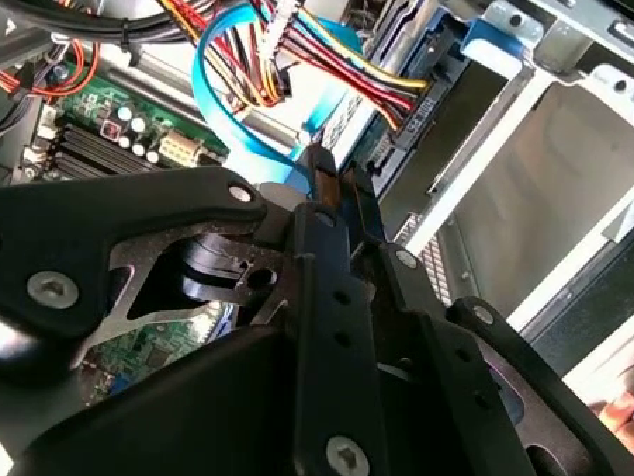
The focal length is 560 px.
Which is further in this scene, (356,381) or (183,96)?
(183,96)

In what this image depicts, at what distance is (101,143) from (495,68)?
24.9cm

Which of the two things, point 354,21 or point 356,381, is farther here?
point 354,21

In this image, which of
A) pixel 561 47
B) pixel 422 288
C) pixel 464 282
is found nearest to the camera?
pixel 422 288

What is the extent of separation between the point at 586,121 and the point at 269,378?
0.698ft

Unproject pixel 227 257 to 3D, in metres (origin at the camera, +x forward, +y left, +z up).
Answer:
(0.111, 0.018, -0.004)

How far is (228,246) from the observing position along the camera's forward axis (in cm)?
11.0

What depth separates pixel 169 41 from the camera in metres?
0.271

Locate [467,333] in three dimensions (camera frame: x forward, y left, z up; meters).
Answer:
(0.105, -0.028, -0.018)

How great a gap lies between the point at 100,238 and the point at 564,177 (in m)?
0.213

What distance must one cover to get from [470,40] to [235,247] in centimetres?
9.0

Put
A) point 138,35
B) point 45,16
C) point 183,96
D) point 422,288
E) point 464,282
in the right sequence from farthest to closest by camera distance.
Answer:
point 183,96, point 464,282, point 138,35, point 45,16, point 422,288

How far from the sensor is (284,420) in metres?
0.072

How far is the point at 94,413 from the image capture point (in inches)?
2.58

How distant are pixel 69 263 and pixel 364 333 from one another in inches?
1.82

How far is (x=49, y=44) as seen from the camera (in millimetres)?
283

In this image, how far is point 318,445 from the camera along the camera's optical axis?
0.065m

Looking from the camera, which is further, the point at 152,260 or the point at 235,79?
the point at 235,79

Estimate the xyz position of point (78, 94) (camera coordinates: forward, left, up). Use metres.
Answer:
(0.318, 0.141, 0.084)

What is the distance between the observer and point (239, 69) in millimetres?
244

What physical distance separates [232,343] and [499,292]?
0.194 m

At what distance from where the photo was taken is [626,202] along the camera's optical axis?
167mm

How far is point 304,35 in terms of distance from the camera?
15.9 centimetres
